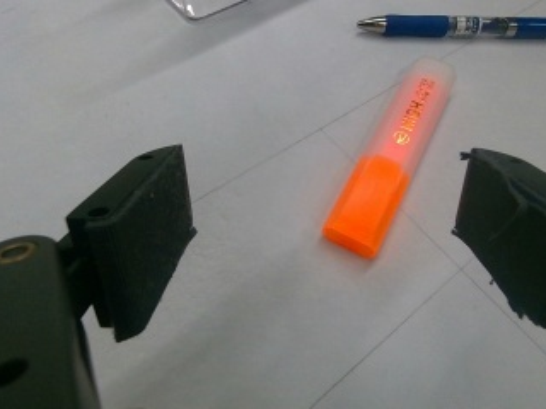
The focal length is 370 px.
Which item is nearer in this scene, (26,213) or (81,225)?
(81,225)

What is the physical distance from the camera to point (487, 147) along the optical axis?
0.589 feet

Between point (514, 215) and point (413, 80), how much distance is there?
4.86 inches

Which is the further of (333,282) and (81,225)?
(333,282)

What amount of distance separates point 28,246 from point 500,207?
0.335ft

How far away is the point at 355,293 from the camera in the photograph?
0.14 m

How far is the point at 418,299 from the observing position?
0.470ft

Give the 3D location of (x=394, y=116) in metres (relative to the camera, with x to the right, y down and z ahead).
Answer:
(0.058, -0.042, 0.171)

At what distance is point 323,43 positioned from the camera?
0.714 ft

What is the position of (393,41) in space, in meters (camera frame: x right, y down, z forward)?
(0.073, -0.099, 0.219)

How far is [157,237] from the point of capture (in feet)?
0.29

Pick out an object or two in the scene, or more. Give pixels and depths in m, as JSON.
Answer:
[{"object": "highlighter", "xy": [391, 154], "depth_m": 0.161}, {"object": "pen", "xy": [476, 28], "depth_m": 0.215}]

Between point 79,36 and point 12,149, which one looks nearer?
point 12,149

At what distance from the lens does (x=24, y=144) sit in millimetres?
182

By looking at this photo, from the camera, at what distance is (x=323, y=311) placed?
14.2cm

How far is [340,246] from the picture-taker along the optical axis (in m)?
0.15

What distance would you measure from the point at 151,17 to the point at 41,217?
0.452 feet

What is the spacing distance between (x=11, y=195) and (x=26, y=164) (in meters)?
0.02
